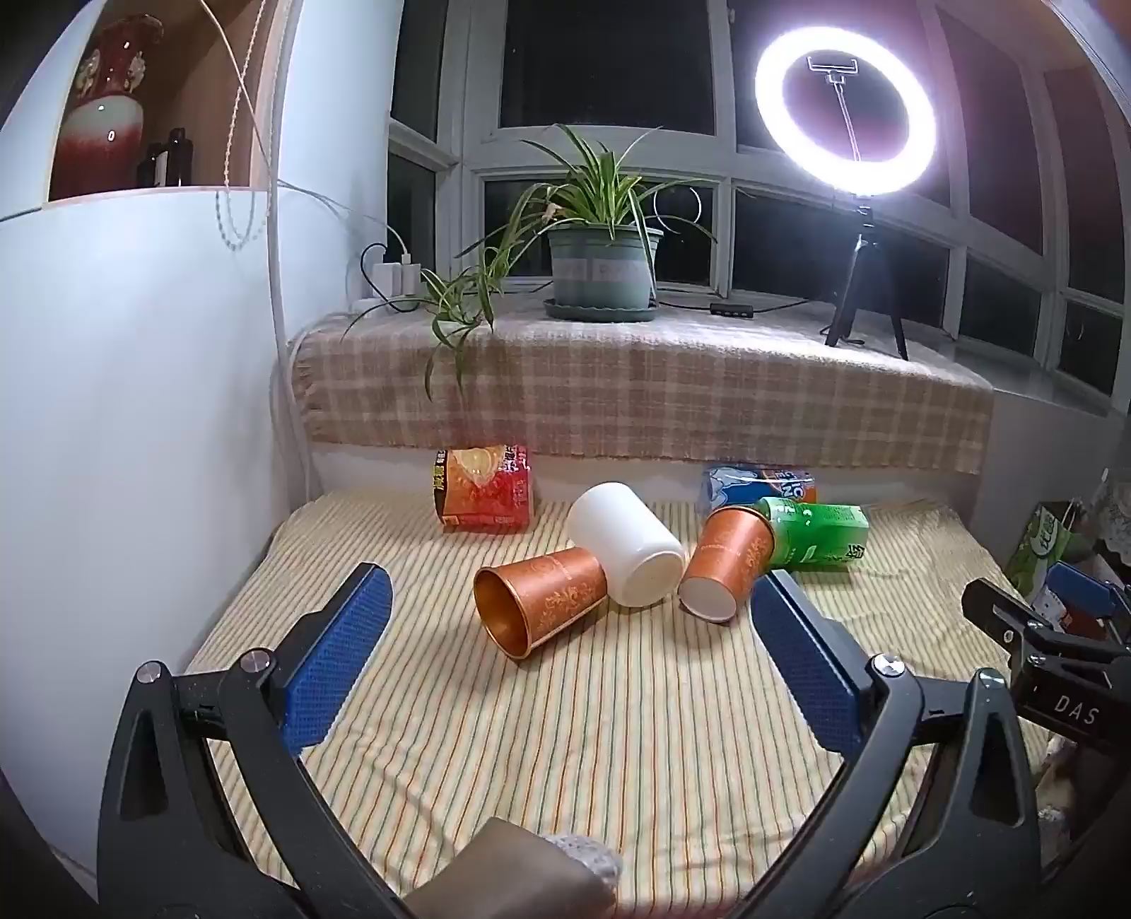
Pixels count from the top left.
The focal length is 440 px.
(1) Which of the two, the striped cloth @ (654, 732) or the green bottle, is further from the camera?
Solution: the green bottle
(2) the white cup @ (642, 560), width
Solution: 5.9 centimetres
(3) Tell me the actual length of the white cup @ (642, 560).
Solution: 11.4 centimetres
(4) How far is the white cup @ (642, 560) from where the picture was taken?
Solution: 31.7 centimetres
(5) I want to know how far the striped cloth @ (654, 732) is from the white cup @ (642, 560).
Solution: 12.9 centimetres
